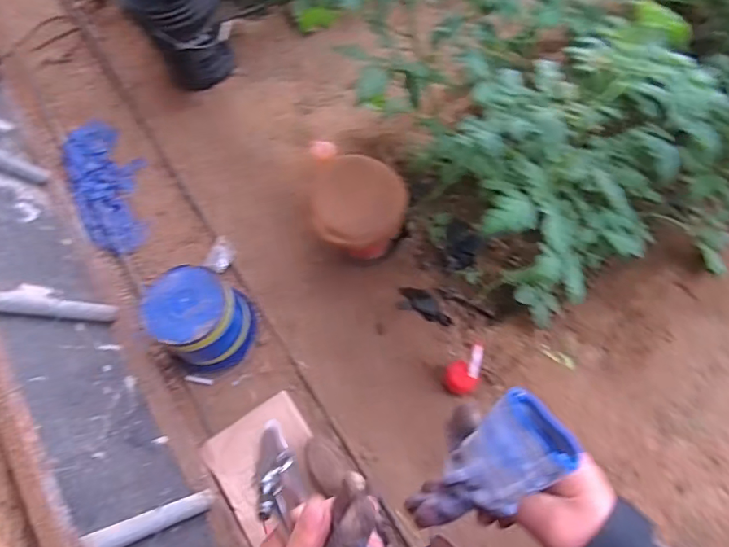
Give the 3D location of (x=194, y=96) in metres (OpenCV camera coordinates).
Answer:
(-0.649, -0.677, 1.857)

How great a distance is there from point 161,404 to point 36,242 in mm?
614

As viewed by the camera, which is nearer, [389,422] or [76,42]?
[389,422]

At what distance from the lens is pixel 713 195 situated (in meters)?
1.150

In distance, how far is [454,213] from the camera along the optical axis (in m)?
1.617

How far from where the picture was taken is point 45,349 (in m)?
1.198

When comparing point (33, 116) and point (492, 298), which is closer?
point (492, 298)

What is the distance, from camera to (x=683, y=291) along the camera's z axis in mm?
1508

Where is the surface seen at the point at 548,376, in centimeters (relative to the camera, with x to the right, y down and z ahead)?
(52.1, 29.1, 137.3)

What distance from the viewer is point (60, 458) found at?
103.1 centimetres

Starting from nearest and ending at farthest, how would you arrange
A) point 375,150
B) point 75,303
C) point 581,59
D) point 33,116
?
point 581,59, point 75,303, point 375,150, point 33,116

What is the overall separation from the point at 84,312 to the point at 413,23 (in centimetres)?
117.5

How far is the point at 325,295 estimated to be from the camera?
4.902 feet

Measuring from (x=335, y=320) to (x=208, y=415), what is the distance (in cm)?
45.0

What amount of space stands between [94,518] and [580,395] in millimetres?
1225

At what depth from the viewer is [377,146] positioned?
5.340ft

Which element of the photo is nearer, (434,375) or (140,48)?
(434,375)

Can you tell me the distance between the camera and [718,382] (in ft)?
4.765

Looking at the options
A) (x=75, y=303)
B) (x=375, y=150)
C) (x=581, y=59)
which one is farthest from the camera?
(x=375, y=150)

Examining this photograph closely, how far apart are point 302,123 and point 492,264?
0.885 m

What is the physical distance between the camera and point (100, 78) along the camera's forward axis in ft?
6.330

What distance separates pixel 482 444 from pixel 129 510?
3.326 feet

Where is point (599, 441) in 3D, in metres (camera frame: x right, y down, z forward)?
(0.647, 0.463, 1.338)
